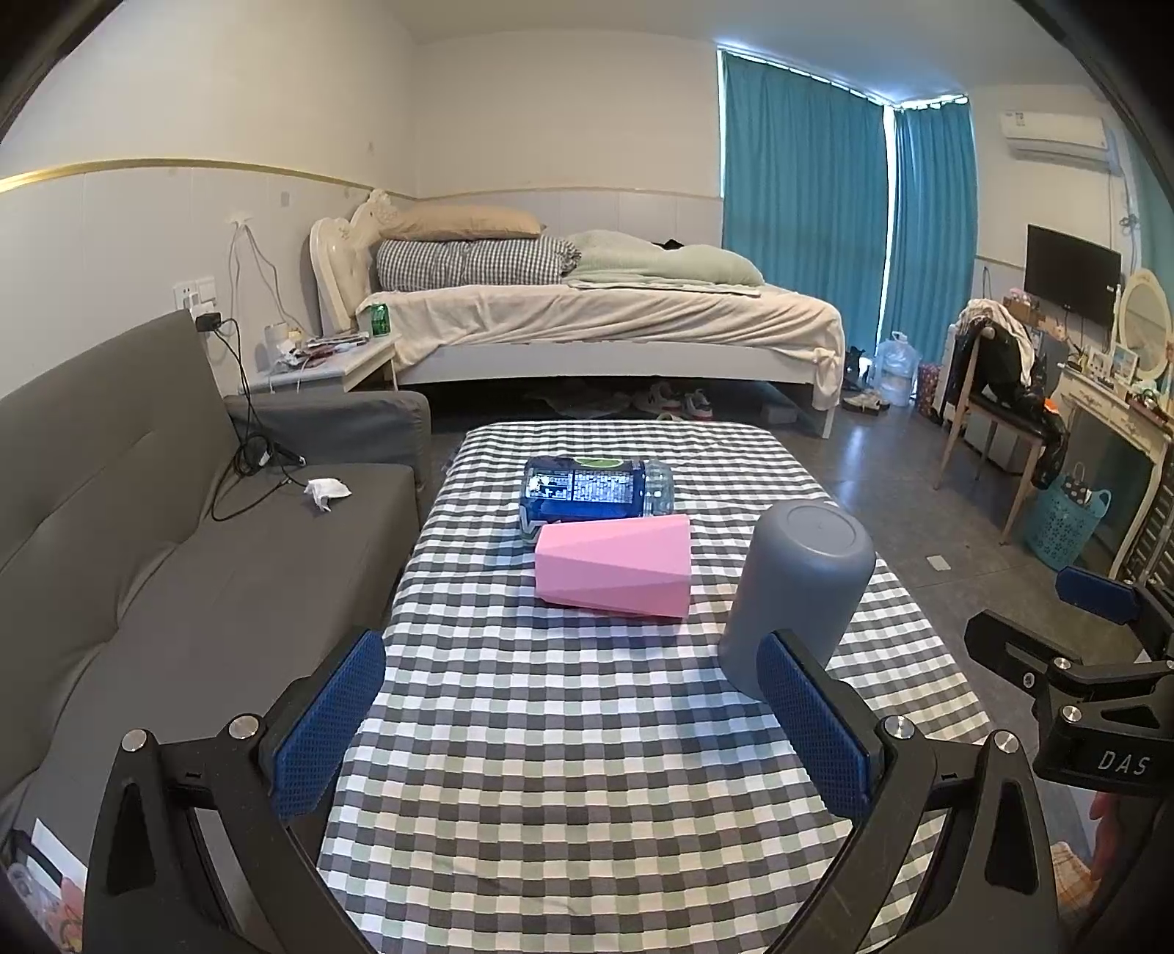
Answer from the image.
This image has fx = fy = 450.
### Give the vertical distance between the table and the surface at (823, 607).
It's 8 cm up.

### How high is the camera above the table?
It's 22 cm up.

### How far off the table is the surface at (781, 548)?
It's 10 cm up.

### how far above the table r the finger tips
The drop is 12 cm.

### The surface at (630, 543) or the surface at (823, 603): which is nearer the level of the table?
The surface at (630, 543) is lower.

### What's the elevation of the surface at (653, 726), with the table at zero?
Its height is 0 cm.

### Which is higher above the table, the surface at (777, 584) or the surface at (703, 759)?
The surface at (777, 584) is higher.

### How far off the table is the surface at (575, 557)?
It's 5 cm up.

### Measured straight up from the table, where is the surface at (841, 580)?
It's 9 cm up.

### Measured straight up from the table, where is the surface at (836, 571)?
It's 10 cm up.

